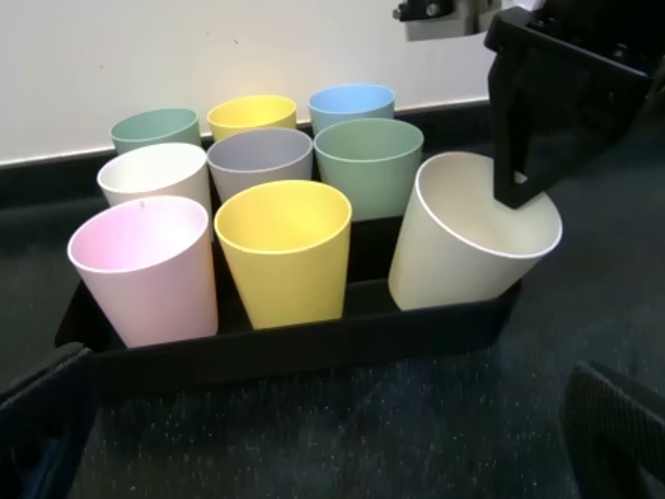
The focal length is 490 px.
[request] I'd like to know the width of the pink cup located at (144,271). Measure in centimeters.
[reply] Approximately 6.4 centimeters
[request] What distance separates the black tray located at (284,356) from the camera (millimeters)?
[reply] Approximately 266 millimeters
